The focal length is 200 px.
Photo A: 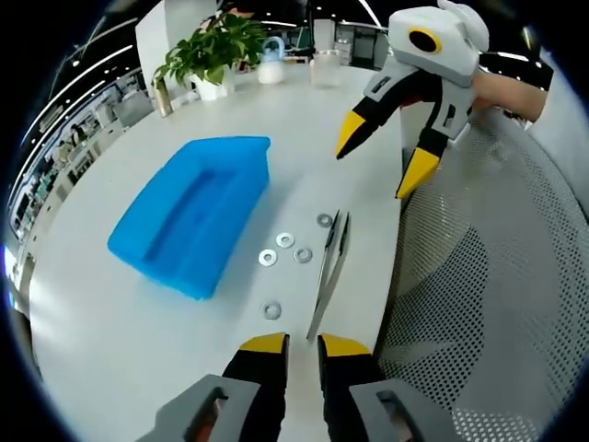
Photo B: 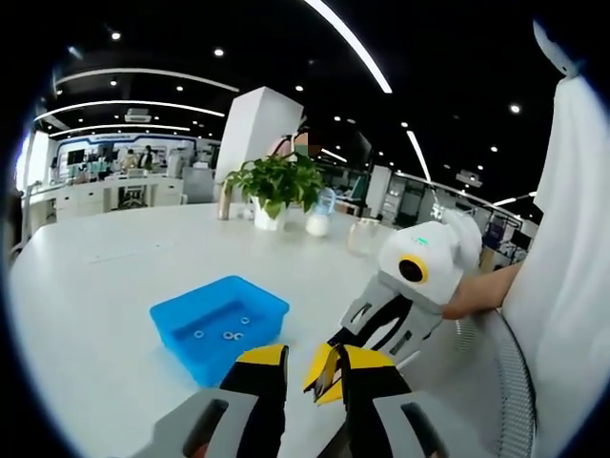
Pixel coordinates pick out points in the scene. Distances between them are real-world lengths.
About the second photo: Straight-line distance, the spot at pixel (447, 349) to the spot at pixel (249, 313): 383 mm.
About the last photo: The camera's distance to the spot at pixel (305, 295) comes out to 414 mm.
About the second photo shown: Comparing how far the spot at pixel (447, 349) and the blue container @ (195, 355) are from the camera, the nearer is the blue container @ (195, 355).
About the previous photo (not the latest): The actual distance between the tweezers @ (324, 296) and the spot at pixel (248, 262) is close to 71 mm.
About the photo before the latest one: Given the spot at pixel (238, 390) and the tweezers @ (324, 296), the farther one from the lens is the tweezers @ (324, 296).
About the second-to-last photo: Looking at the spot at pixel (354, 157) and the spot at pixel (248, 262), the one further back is the spot at pixel (354, 157).
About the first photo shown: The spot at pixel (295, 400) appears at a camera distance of 104 mm.
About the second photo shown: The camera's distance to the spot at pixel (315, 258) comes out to 624 mm.
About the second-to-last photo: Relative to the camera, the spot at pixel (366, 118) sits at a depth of 146 mm.
